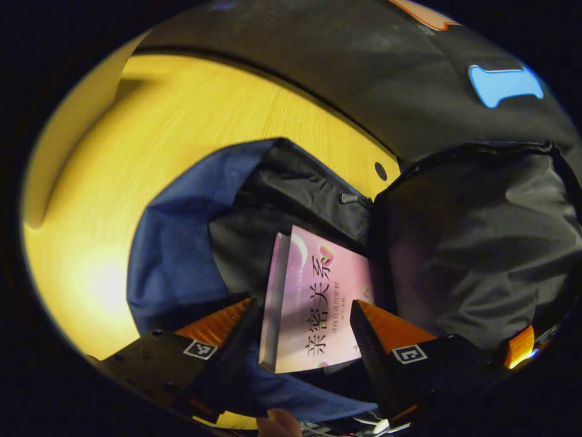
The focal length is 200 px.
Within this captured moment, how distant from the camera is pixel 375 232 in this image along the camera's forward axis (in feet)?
0.75

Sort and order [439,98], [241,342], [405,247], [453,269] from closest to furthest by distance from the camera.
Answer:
[241,342] < [453,269] < [405,247] < [439,98]

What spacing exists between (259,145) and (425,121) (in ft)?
1.36

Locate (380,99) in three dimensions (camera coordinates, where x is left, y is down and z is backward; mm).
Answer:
(-174, -280, -294)

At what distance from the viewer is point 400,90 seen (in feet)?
0.83

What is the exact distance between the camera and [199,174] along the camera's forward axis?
132mm

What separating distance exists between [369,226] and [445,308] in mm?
147

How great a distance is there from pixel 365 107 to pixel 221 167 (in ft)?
1.19

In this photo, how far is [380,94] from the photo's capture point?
0.28 m

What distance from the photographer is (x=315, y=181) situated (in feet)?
0.68

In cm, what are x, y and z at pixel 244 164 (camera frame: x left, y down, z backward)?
(4.1, -5.2, -15.5)

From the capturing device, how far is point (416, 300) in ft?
0.52

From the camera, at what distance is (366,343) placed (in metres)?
0.09

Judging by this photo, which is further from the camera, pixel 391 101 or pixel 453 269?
pixel 391 101

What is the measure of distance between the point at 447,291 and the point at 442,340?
0.353 feet

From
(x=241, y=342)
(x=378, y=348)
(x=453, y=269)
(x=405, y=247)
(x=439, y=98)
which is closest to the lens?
(x=378, y=348)

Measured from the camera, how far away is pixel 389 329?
8.6cm

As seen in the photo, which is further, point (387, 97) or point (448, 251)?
point (387, 97)

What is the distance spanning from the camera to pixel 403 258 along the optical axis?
7.01 inches

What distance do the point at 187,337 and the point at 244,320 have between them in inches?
1.77

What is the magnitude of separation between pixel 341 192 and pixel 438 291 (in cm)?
16.6

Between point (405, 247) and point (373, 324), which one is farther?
point (405, 247)

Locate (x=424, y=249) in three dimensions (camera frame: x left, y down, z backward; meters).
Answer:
(-0.129, 0.034, -0.154)
